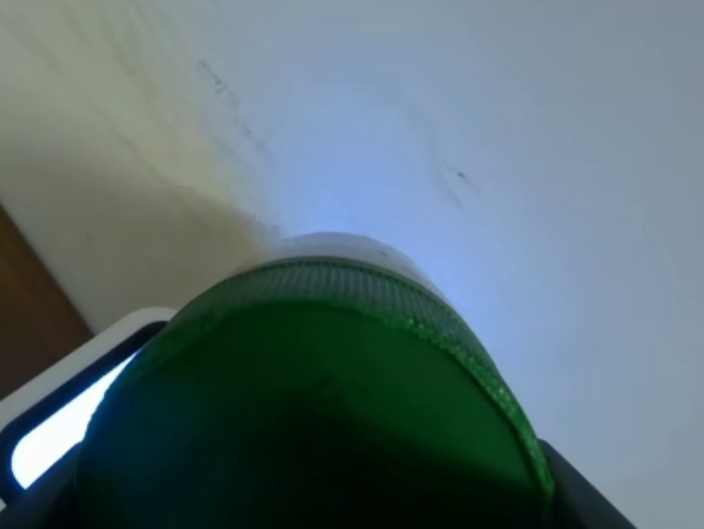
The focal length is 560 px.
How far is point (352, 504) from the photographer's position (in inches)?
2.73

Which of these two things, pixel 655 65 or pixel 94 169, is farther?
pixel 94 169

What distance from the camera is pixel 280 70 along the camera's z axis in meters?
0.22

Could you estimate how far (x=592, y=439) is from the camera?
220 millimetres

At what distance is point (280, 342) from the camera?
67mm

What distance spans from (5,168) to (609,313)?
30.6 cm

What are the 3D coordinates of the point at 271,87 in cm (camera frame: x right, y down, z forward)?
(-3.3, -7.3, 22.7)

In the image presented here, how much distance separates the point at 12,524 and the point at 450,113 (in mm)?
186

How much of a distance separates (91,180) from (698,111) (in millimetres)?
258

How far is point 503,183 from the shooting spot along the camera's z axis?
206mm

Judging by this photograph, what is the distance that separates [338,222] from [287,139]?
0.04 meters

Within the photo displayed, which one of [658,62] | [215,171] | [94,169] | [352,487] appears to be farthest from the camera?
[94,169]

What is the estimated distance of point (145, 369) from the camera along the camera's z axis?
6.7cm

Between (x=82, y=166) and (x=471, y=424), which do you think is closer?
(x=471, y=424)

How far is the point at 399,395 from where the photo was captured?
6.8cm

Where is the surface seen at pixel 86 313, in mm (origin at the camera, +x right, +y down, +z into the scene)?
(-150, 27, 298)

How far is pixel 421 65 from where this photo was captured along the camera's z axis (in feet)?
0.68
